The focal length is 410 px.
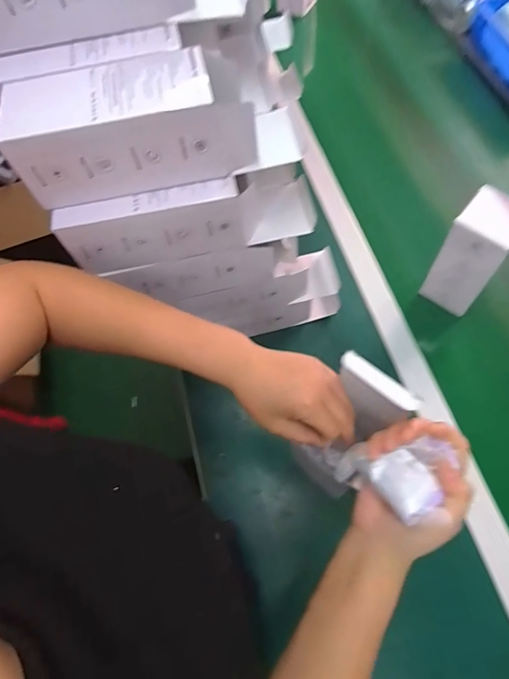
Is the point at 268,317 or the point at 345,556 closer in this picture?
the point at 345,556

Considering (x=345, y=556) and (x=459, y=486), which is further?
(x=345, y=556)

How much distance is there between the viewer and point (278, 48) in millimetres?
558

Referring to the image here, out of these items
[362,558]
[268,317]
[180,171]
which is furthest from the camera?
[268,317]

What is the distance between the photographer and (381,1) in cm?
98.9

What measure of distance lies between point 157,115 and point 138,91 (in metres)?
0.027

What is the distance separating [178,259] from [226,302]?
107 millimetres

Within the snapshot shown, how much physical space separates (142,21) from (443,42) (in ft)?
2.968

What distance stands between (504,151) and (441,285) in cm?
48.8

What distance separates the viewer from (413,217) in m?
0.998

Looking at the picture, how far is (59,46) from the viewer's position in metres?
0.343

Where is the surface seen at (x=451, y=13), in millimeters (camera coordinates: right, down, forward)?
(460, -760, 903)

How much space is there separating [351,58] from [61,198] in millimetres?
966

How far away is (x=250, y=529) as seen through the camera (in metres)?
0.504

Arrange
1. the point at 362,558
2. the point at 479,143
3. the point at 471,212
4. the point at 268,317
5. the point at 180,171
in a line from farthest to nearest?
the point at 479,143
the point at 268,317
the point at 471,212
the point at 180,171
the point at 362,558

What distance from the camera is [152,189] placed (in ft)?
1.189

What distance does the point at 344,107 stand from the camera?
1.008 metres

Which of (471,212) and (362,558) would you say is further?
(471,212)

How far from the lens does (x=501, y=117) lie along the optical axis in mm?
844

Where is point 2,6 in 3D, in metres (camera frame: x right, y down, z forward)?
(-0.192, -0.256, 0.314)

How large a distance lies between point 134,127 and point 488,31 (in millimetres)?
877

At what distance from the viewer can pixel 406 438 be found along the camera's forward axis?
31.7cm

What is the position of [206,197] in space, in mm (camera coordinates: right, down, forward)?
(-41, -125, 357)
